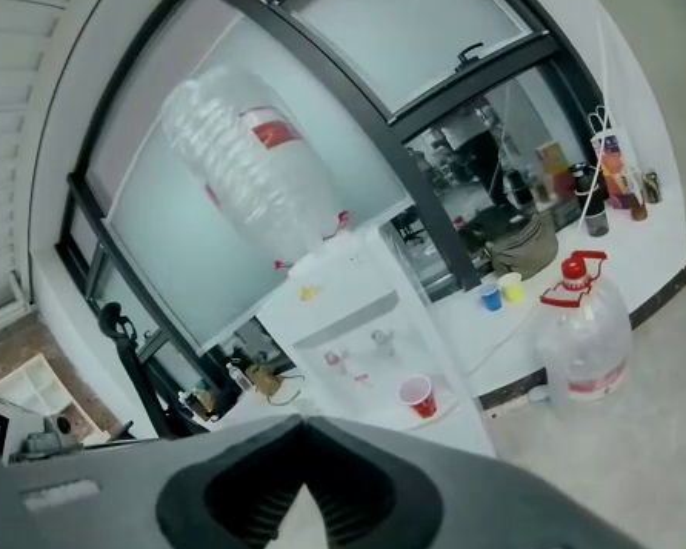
Quick sanity check: the cup seen at (420,397) more than 1 m out from the camera?
no
Quick one: depth of the spot at pixel (220,282) in meters?
about 1.228 m
So how far away from us is the spot at pixel (156,422) in this picture in meters?
about 0.612 m
Camera-to-spot at pixel (211,148) range in meters?
about 0.394 m
Relative to the spot at pixel (460,177), how far back does the spot at pixel (243,363) sit in meters?
about 0.440 m
How far from the camera would you say the spot at pixel (389,371) is in meters?
about 0.491 m
